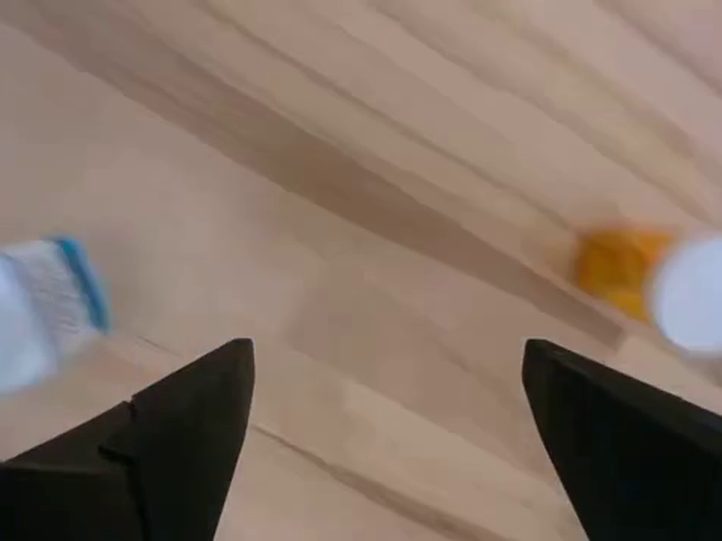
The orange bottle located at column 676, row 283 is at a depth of 18.2 centimeters.
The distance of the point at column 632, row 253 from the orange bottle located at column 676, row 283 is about 3.0 centimeters.
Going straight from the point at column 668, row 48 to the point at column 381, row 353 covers 19.8 centimeters.
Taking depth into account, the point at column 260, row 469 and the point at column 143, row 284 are 11.3 centimeters apart.
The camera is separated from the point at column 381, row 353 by 24.8 centimeters.
